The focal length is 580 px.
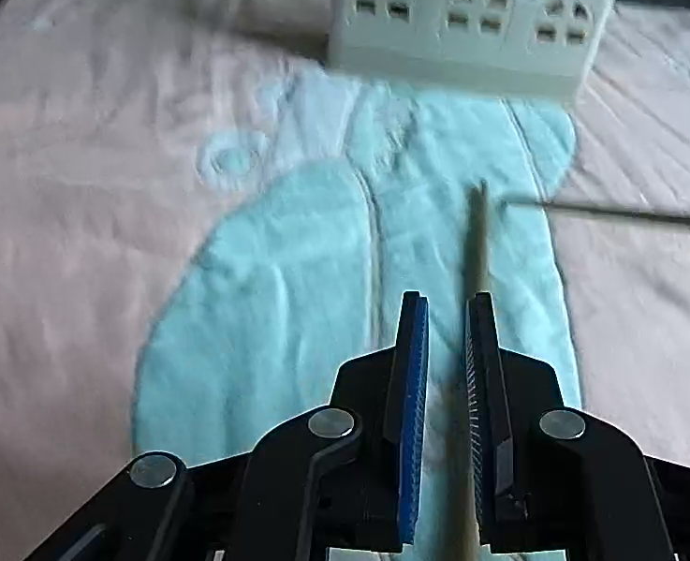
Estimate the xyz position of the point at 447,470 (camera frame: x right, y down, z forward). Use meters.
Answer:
(0.036, 0.073, 0.208)

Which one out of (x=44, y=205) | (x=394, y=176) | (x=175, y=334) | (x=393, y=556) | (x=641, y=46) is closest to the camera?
(x=393, y=556)

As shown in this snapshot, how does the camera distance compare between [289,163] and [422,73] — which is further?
[422,73]

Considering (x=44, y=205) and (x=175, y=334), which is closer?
(x=175, y=334)

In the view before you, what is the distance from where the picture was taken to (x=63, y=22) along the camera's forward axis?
407 millimetres

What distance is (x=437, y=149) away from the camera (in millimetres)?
332

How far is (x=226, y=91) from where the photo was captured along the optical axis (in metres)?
0.36

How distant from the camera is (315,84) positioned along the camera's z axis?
37.1 centimetres

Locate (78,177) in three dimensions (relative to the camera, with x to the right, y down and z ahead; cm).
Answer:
(-14.8, -4.9, 29.1)

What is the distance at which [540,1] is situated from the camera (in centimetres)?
32.3

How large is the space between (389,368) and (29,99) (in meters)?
0.35

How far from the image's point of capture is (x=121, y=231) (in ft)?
0.88

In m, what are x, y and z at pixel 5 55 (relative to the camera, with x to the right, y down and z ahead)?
(-0.274, -0.154, 0.370)

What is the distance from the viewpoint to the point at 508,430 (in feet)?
0.27

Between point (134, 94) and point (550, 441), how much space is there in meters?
0.35

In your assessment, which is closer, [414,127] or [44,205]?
[44,205]

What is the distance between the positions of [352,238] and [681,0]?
0.69 metres

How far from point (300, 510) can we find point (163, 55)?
38.2 cm

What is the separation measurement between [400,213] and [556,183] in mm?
101

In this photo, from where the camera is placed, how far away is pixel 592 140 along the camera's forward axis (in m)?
0.35

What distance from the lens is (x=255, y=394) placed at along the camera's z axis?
0.734ft

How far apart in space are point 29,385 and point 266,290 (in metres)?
0.11

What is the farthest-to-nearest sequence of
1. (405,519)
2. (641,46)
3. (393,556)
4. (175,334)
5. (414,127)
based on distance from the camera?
(641,46), (414,127), (175,334), (393,556), (405,519)
